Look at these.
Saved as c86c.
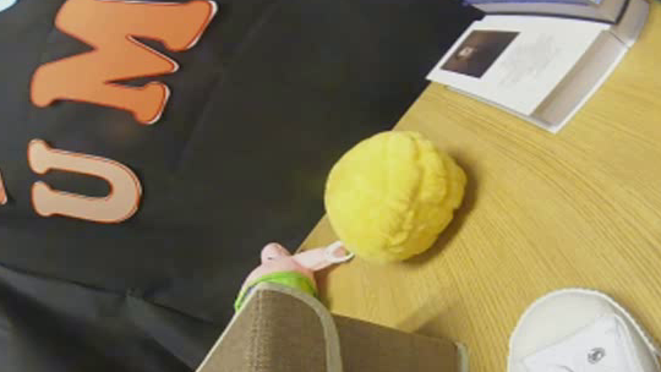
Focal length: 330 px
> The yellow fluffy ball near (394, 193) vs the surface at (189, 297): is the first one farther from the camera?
No.
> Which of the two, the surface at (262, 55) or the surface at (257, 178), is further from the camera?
The surface at (257, 178).
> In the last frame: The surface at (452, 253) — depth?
26.7 cm.
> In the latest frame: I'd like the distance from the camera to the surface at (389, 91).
53.2 cm.
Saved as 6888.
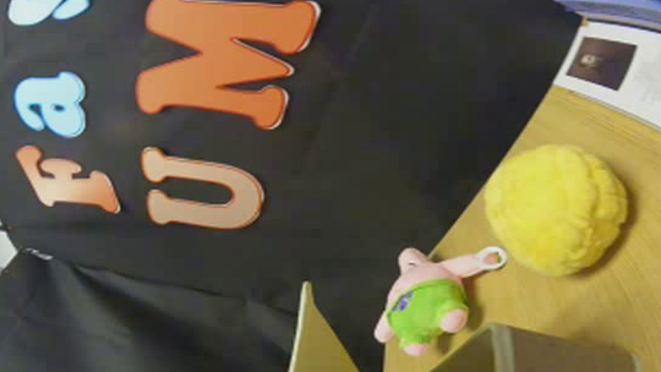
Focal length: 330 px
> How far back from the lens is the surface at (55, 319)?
58.0 cm.
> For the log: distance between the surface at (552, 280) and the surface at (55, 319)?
98.1 cm.
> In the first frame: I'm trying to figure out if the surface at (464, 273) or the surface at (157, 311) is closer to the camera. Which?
The surface at (464, 273).
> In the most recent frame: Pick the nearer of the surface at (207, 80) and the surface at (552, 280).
The surface at (552, 280).
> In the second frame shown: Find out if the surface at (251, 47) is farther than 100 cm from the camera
No.
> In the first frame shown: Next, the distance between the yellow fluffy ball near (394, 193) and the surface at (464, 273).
8.3 cm.
